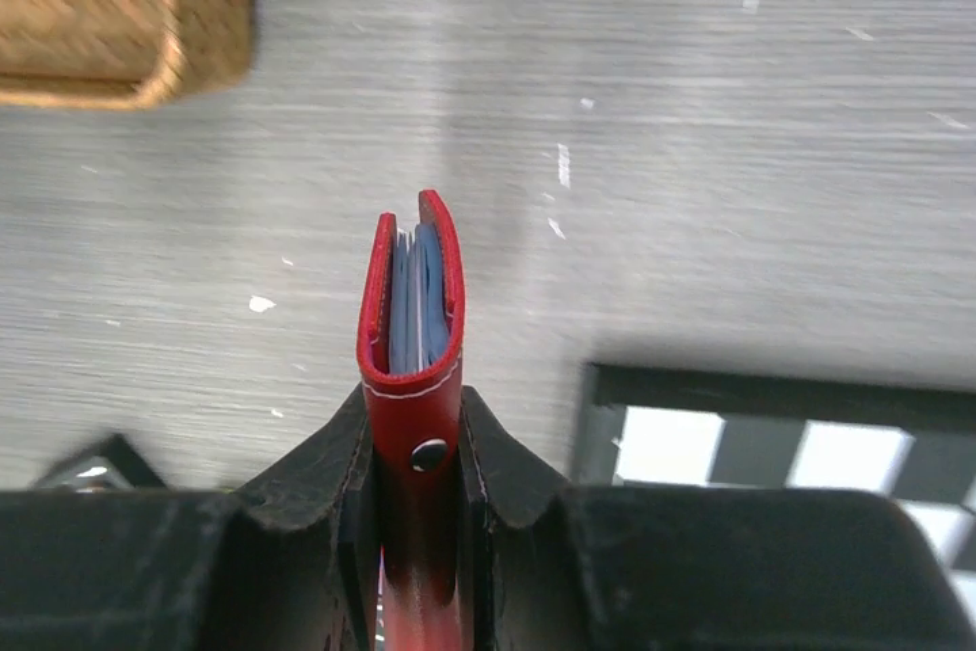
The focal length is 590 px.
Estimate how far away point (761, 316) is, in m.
0.26
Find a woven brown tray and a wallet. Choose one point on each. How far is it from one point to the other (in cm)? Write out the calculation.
Woven brown tray: pixel (122, 54), depth ≈ 24.1 cm
Wallet: pixel (410, 332), depth ≈ 10.4 cm
Offset across the image ≈ 16.9 cm
Depth offset = 24.1 - 10.4 = 13.7 cm
Distance = sqrt(offset across the image^2 + depth offset^2) = sqrt(16.9^2 + 13.7^2) = 21.8 cm
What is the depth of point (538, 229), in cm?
25.2
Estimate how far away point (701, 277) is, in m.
0.25
